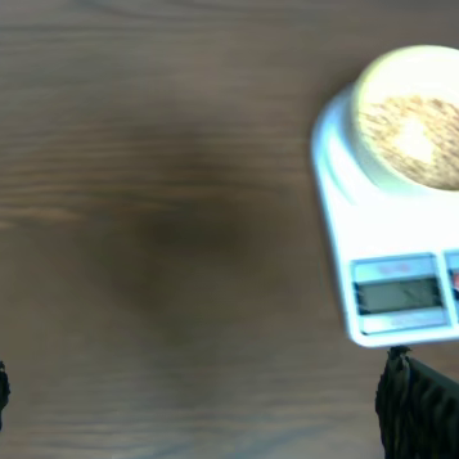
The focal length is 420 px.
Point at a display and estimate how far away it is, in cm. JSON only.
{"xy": [406, 295], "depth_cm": 30.5}
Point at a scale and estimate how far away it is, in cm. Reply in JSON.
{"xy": [439, 264], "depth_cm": 31.0}
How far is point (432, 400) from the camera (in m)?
0.082
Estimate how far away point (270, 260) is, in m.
0.336
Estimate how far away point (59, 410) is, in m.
0.298
